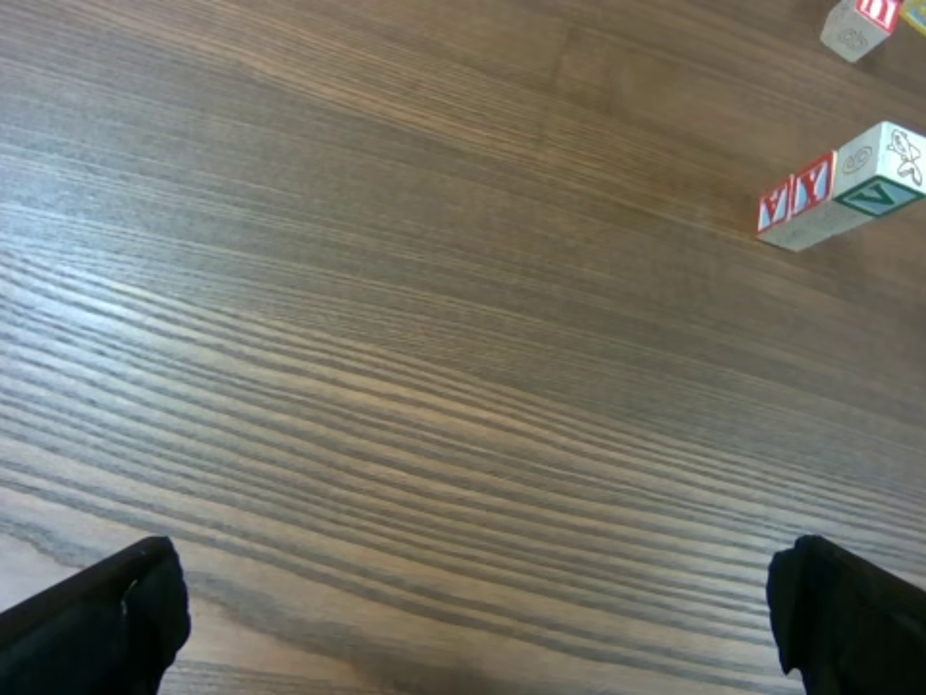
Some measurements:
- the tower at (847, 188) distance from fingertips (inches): 11.7
